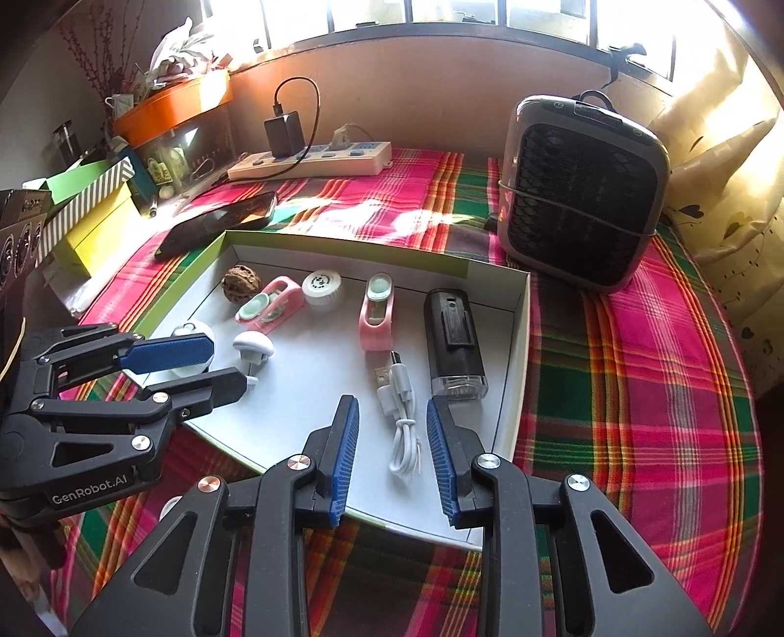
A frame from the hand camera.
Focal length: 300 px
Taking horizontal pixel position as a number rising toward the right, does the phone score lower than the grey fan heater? yes
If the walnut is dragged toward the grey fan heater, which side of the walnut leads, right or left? right
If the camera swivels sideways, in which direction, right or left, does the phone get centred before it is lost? left
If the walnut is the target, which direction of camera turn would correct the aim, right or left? left
